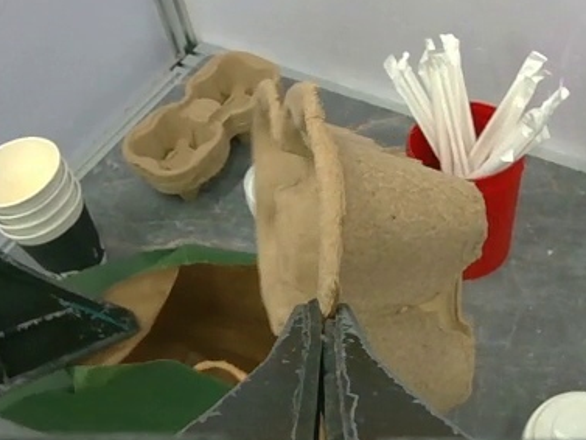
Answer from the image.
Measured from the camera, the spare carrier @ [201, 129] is 80.3 cm away.
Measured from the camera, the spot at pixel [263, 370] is 10.2 cm away.
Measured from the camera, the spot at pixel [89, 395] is 35.1 cm away.
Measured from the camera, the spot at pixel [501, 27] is 72.0 cm away.
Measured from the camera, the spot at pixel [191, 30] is 102.9 cm away.
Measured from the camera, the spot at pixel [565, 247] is 69.3 cm away.
